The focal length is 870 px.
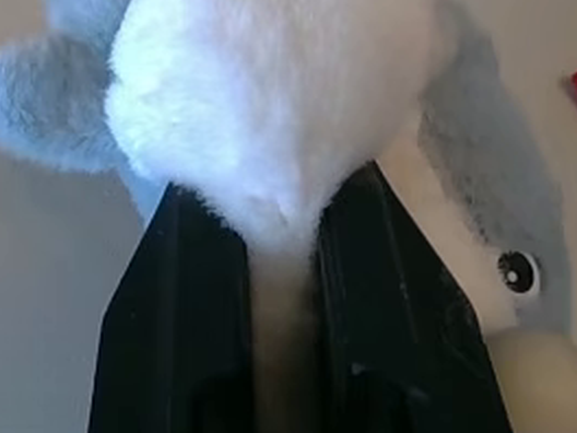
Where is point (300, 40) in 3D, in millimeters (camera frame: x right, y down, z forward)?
(1, -23, 110)

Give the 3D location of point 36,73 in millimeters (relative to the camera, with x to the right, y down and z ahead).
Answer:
(-39, -22, 129)

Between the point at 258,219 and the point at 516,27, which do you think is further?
the point at 516,27

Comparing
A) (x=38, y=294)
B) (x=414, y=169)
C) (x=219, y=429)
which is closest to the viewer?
(x=219, y=429)

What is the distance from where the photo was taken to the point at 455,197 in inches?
4.74

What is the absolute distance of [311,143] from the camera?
0.107 meters

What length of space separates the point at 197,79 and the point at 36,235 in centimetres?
9.0

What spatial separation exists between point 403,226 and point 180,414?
0.038m

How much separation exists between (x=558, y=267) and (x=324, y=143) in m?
0.115

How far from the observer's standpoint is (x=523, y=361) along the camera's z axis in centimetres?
10.6

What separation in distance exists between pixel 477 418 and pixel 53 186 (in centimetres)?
13.2

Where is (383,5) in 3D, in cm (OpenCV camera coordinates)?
(1.3, -2.8, 11.5)

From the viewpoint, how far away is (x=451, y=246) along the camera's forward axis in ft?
0.383

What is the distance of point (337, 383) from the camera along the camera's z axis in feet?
0.280

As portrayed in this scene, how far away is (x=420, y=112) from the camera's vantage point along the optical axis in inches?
4.80

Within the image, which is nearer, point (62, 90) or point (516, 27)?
point (62, 90)

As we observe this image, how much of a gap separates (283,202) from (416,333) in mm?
26

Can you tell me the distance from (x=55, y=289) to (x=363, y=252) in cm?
10.3

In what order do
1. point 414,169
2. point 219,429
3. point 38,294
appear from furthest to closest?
point 38,294 > point 414,169 > point 219,429

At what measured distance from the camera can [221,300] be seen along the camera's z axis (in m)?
0.091

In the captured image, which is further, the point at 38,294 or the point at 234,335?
the point at 38,294

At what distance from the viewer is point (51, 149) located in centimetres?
13.0

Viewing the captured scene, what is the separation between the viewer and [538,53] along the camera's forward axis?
228 mm
